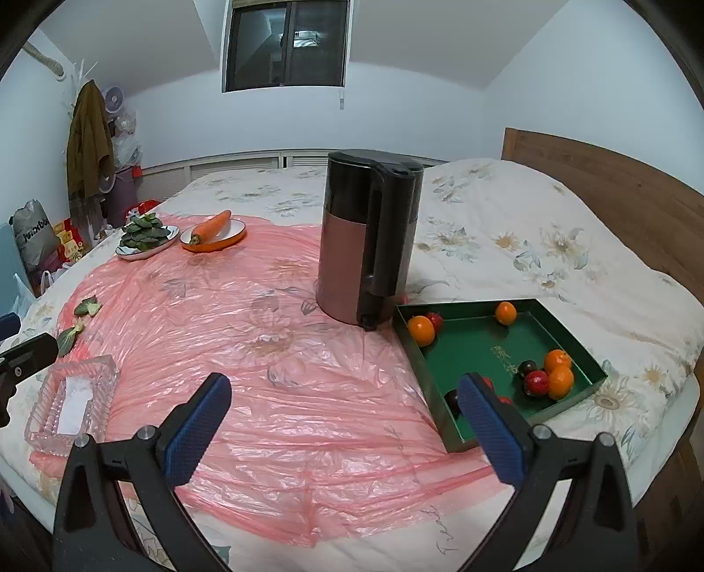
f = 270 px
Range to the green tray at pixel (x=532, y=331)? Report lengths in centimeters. Around 38 cm.
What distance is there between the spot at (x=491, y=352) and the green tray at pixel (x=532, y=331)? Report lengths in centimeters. Around 12 cm, point to point.
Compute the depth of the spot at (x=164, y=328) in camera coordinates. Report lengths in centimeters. Somewhere near 33 cm.
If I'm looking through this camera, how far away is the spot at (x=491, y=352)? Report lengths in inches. Looks like 13 in.
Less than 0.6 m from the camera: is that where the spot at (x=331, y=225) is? yes
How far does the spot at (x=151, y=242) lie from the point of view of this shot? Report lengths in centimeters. Looks like 52 cm.
